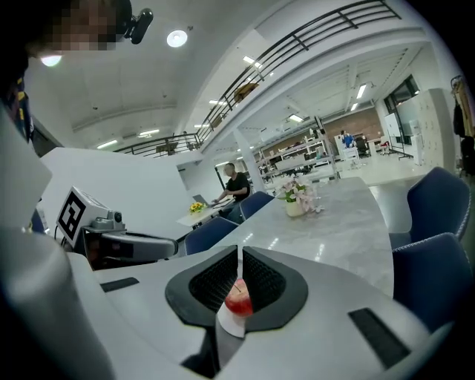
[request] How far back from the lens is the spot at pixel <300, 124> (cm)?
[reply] 200
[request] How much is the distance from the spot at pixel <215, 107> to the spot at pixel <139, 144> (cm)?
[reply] 313
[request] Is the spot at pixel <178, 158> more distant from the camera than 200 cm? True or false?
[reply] True.
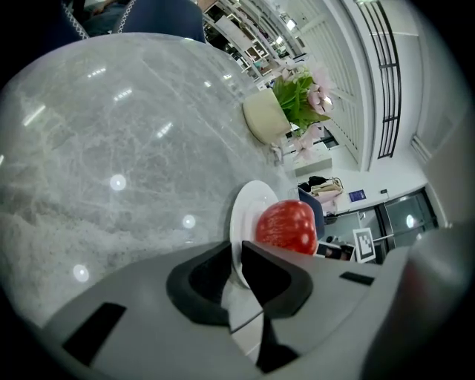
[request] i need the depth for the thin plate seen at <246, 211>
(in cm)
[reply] 14
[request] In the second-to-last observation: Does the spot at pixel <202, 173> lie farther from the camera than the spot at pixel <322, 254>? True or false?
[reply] True.
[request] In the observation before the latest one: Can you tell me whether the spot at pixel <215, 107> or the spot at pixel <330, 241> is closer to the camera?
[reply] spot at pixel <330, 241>
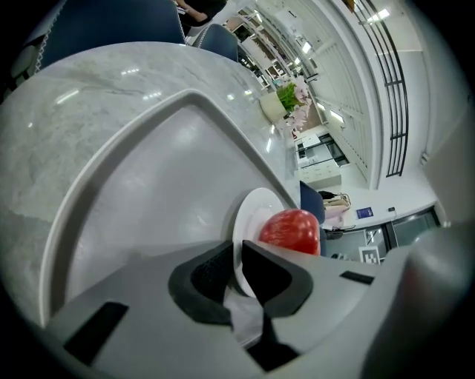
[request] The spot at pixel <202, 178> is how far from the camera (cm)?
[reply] 11
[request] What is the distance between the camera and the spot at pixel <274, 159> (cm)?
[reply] 33
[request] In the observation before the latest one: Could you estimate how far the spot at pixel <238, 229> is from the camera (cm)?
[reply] 12
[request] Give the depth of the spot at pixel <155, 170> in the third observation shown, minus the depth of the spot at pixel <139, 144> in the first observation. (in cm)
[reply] -315
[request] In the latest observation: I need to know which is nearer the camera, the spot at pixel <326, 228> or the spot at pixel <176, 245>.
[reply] spot at pixel <176, 245>
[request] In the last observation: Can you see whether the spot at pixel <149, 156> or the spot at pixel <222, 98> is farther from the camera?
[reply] spot at pixel <222, 98>
